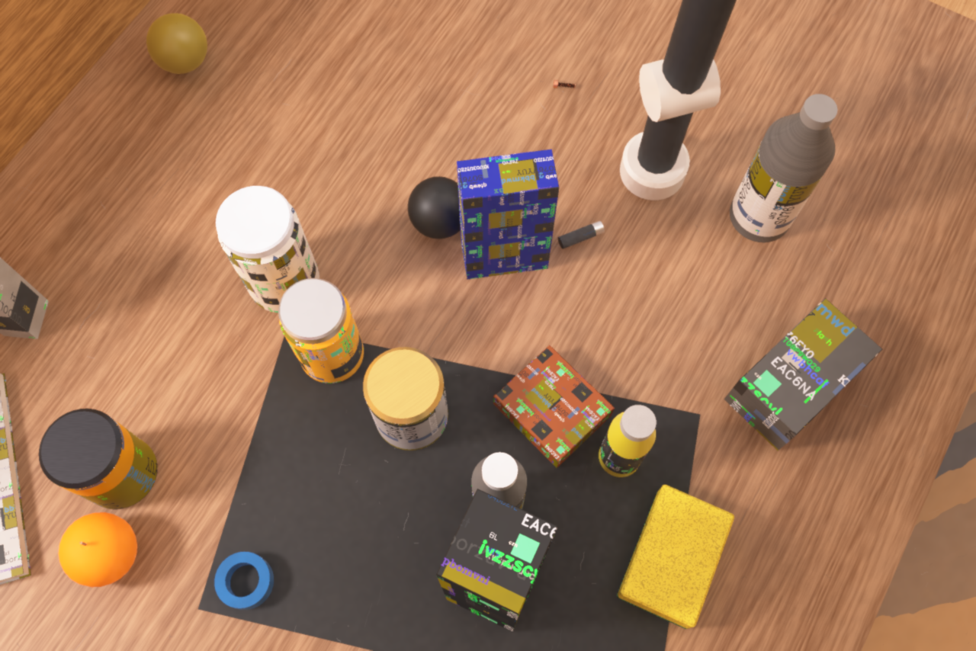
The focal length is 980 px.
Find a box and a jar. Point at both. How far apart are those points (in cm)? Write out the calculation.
Box: at (553, 405), depth ≈ 96.8 cm
Jar: at (264, 243), depth ≈ 90.2 cm
Offset in the image plane ≈ 31.2 cm
Depth offset = 96.8 − 90.2 = 6.6 cm
Straight-line distance = √(offset in the image plane² + depth offset²) = √(31.2² + 6.6²) = 31.9 cm
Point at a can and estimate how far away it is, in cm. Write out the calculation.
Location: (406, 398)
Edges: (371, 412), (444, 384)
Apparent size = √((444 − 371)² + (412 − 384)²) = 78 px
Actual size ≈ 7.0 cm
Depth = focal length × actual size ÷ apparent size = 980 × 7.0 ÷ 78 = 87.9 cm
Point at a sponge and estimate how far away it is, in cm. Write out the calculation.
Location: (675, 557)
Edges: (654, 615), (699, 499)
Apparent size = √((699 − 654)² + (615 − 499)²) = 124 px
Actual size ≈ 11.6 cm
Depth = focal length × actual size ÷ apparent size = 980 × 11.6 ÷ 124 = 91.7 cm
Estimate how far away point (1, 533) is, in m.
0.938
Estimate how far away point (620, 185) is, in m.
1.092
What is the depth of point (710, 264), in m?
1.057
